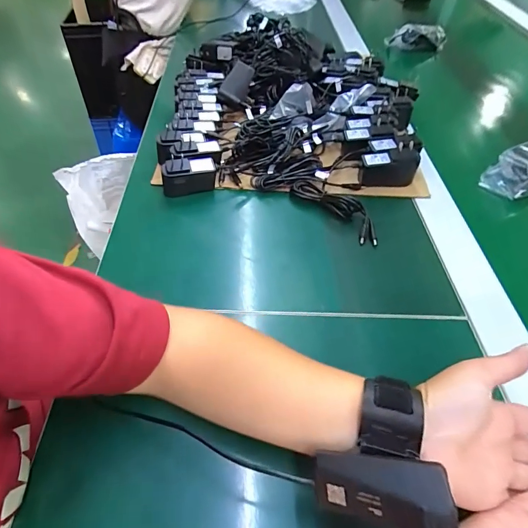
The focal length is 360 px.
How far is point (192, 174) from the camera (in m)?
0.488
